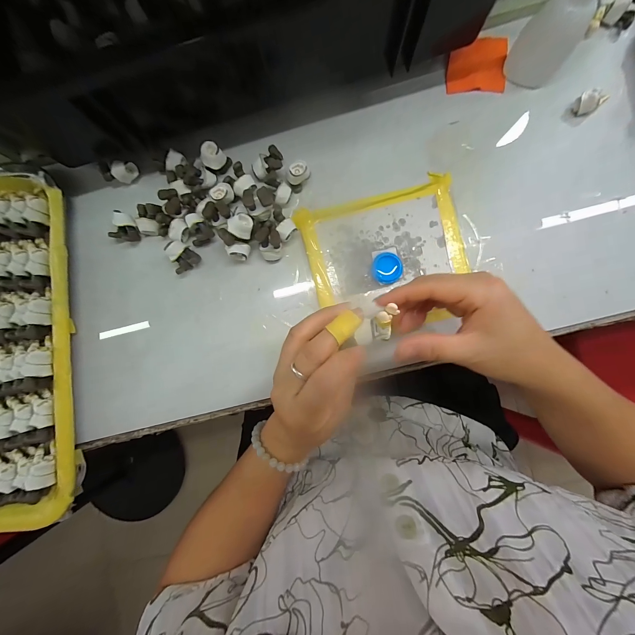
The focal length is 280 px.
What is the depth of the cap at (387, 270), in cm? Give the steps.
Edges: (387, 251), (387, 285)
Real size ≈ 3.3 cm
Size in pixels = 285 − 251 = 34 px
Distance from the camera = focal length × real size ÷ size in pixels = 280 × 3.3 ÷ 34 = 27.2 cm
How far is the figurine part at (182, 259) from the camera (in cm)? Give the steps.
Edges: (171, 240), (188, 270)
Real size ≈ 3.4 cm
Size in pixels = √((188 − 171)² + (270 − 240)²) = 34 px
Distance from the camera = focal length × real size ÷ size in pixels = 280 × 3.4 ÷ 34 = 28.0 cm
